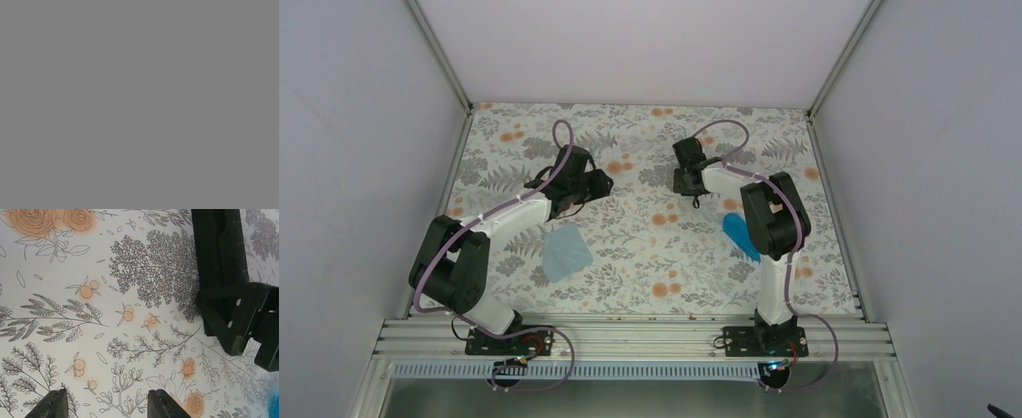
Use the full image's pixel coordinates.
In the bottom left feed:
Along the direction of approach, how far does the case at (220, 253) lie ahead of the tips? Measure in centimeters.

~21.6 cm

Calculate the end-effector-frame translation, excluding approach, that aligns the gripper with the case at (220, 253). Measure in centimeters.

12.4 cm to the right, then 0.3 cm up

